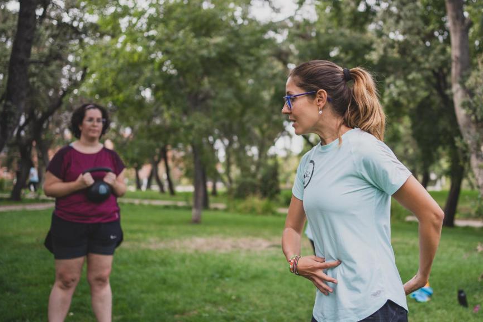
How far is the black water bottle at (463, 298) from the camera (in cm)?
671.1
